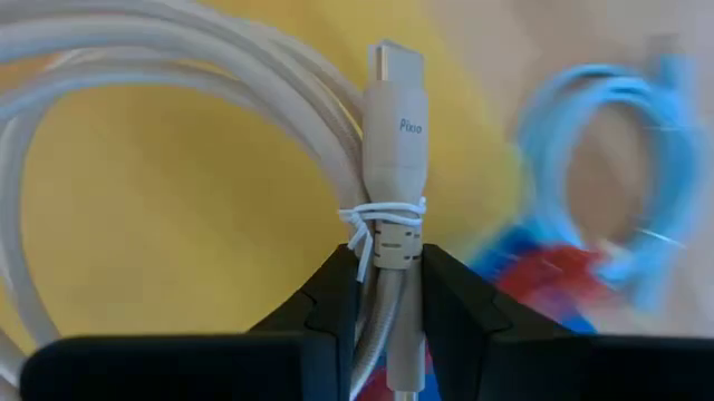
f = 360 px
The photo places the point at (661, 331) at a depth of 10.1 in.
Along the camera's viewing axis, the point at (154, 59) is 4.3 in out.
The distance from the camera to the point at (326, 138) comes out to 3.7 in.
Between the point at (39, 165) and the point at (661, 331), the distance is 15.3 in.
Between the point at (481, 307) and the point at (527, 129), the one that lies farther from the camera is the point at (527, 129).
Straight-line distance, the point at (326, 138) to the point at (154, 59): 2.4 in.
